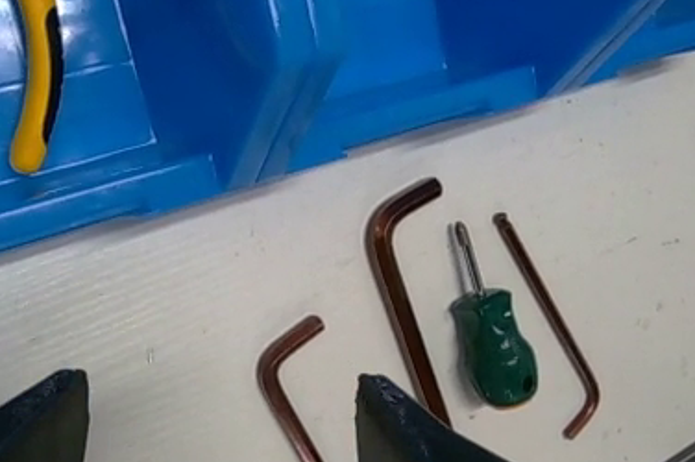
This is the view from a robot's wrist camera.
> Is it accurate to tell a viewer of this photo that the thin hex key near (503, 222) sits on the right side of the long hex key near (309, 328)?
yes
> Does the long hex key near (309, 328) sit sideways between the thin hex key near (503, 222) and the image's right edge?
no
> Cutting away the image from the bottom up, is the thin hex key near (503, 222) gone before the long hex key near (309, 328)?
no
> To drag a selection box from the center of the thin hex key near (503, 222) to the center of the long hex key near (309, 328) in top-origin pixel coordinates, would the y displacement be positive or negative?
positive
